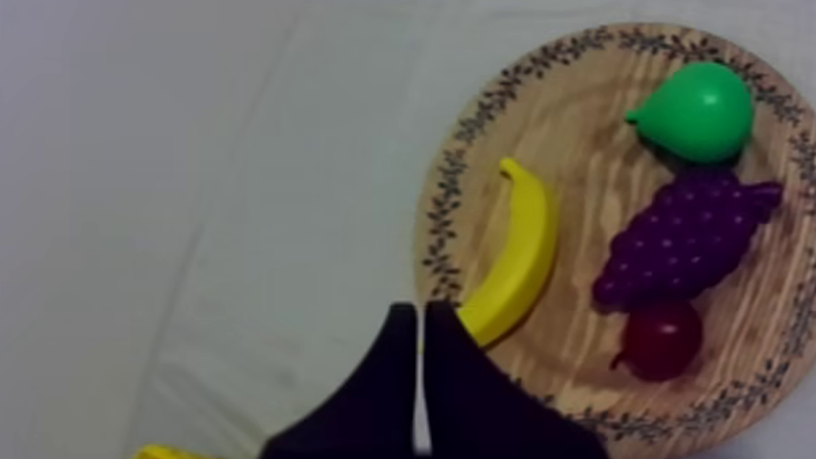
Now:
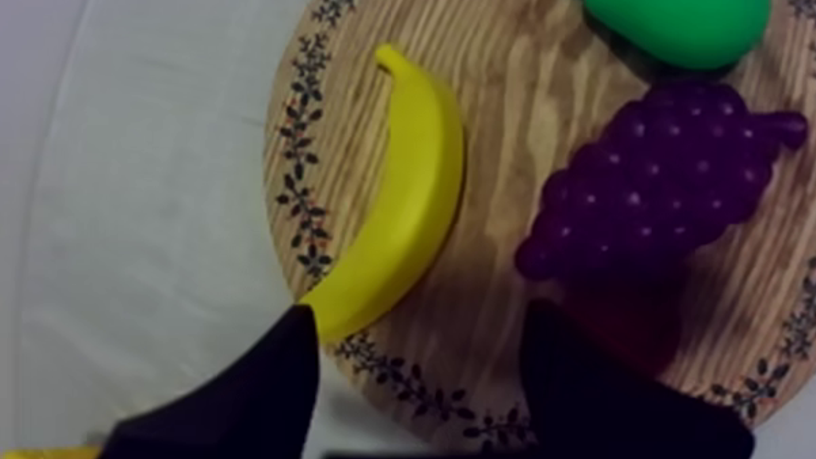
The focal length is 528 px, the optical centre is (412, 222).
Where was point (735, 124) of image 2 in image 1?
[730, 192]
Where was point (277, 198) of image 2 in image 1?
[423, 262]
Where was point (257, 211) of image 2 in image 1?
[405, 273]
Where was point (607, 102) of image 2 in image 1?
[652, 191]
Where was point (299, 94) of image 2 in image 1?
[443, 190]
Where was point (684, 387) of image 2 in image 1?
[712, 384]
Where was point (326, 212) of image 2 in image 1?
[459, 271]
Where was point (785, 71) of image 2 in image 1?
[772, 159]
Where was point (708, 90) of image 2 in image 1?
[713, 173]
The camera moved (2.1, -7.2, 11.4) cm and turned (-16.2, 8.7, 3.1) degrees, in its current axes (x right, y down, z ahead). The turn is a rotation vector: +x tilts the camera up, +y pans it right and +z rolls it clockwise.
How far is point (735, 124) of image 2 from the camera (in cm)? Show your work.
In image 1: (730, 192)
Lens distortion: too large to triangulate
Estimated depth ≈ 17.6 cm
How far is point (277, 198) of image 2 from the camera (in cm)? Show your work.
In image 1: (423, 262)
Lens distortion: small
Without the rotation = (423, 262) rotated by (16.2, -8.7, -3.1) degrees = (339, 112)
Parallax in y = 112 - 198 = -86 px
Pixels from centre = 112 - 222 = -110 px
Depth = (focal length × move down - pixels from centre × move ahead) / parallax = (528 × (-7.2) - (-110) × 11.4) / (-86) = (-3801.6 - (-1254)) / (-86) = -2547.6 / (-86) = 29.6 cm
